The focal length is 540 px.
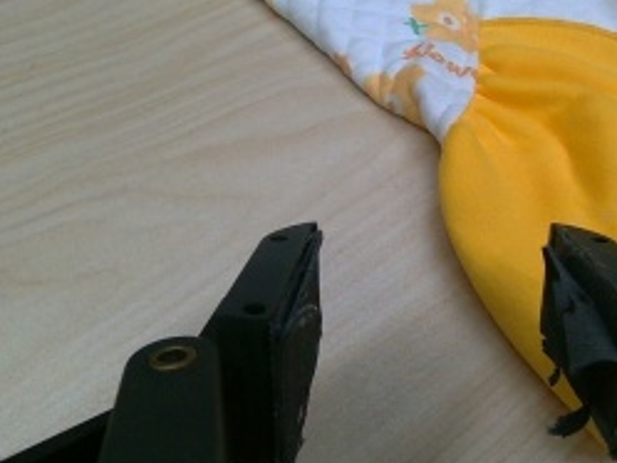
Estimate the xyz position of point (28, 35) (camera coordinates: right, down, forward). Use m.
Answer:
(-0.089, -0.063, 0.190)

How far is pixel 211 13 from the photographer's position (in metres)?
0.197

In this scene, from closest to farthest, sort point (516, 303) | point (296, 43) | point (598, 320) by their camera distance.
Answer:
1. point (598, 320)
2. point (516, 303)
3. point (296, 43)

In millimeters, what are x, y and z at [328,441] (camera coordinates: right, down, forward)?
(4, 45, 114)

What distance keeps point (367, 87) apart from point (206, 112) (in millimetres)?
50

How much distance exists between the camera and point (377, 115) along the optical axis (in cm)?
16.7

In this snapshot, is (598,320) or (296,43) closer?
(598,320)

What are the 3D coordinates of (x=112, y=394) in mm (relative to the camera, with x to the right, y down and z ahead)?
(-41, 35, 122)

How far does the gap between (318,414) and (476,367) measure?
0.038m

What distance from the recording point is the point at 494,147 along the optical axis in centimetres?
15.1

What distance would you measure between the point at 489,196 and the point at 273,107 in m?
0.072

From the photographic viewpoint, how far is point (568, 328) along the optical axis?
81mm

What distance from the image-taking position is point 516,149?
5.94 inches

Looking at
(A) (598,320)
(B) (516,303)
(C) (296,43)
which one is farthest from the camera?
(C) (296,43)

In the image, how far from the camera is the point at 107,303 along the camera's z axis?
0.134m

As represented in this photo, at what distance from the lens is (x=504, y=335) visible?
0.125 meters

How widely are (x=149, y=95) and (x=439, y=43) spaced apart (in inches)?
3.64

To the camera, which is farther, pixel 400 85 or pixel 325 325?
pixel 400 85

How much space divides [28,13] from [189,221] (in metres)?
0.106

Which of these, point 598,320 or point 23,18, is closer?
point 598,320

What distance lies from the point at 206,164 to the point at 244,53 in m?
0.049

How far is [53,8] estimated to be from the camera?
0.199 m

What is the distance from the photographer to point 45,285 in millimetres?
138
